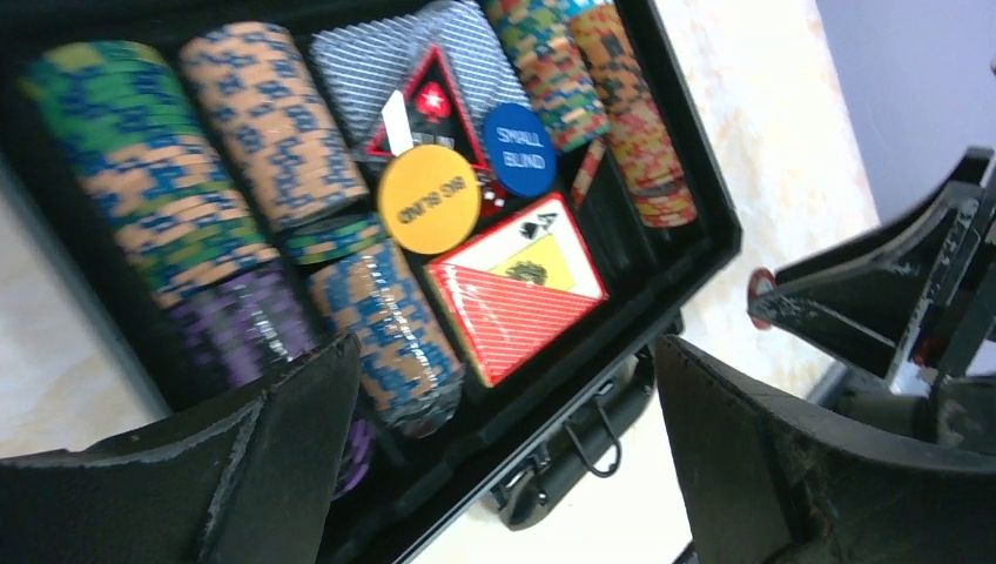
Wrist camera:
Q: To get my fingers lined up with the yellow button at 430,190, which way and how far do I move sideways? (Unit: mm)
A: Left 33mm
Q: Work out how far the gripper fingertips are from the blue button at 517,138. (Unit: mm)
A: 141mm
Q: Guess how far the red chip at 762,279 is from the lens. (Unit: mm)
A: 321mm
Q: side-to-side offset of the case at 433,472 from fingertips
(Unit: mm)
A: Left 29mm
Q: lateral delta fingertips to the red chip at 762,279
(Unit: mm)
A: Right 163mm
